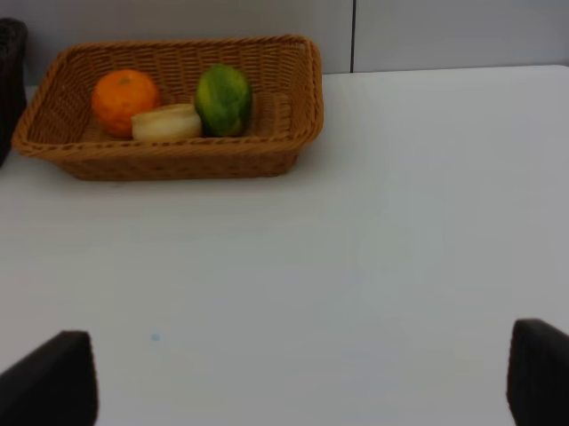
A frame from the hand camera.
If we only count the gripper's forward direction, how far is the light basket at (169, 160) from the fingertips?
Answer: 16.1 in
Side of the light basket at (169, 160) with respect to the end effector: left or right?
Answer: Left
